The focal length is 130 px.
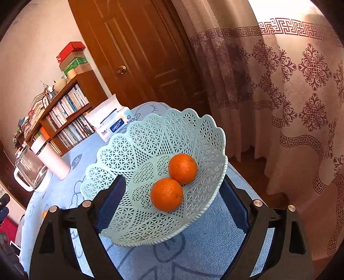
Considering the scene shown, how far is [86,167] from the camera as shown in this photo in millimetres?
312

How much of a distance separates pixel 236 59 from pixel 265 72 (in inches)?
6.56

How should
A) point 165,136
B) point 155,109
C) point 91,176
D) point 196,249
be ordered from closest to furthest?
point 196,249
point 91,176
point 165,136
point 155,109

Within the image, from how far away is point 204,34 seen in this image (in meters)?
0.491

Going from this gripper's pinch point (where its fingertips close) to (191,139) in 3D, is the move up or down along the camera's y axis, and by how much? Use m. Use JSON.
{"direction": "up", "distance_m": 0.039}

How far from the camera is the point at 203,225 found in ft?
0.393

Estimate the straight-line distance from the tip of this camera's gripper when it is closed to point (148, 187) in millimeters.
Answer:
69

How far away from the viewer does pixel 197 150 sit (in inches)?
6.91

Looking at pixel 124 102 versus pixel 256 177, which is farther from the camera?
pixel 124 102

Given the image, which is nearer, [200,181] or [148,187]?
[200,181]

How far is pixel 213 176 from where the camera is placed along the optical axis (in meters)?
0.119

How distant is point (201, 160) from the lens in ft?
0.539

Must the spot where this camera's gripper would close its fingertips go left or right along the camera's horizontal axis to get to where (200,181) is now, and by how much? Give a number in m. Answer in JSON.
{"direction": "right", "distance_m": 0.032}

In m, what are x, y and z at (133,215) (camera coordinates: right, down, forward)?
(-0.046, 0.092, 0.140)

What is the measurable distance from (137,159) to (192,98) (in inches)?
39.44

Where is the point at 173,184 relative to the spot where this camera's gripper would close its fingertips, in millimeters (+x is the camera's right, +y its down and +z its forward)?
(2, 10, 9)

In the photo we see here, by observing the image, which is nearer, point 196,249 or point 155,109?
point 196,249

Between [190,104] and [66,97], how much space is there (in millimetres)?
1149

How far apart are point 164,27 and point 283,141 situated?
1.074 meters

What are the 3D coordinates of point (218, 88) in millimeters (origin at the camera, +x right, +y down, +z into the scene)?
(269, -297, 669)

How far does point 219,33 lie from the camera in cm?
43.6

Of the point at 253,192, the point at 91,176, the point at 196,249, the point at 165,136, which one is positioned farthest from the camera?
the point at 165,136

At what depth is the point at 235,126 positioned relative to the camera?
73.7 centimetres

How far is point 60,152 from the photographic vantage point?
119.0cm

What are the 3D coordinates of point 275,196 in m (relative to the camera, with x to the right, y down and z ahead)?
(0.619, 0.326, 0.546)

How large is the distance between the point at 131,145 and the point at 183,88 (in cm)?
96.4

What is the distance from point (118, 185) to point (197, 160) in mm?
107
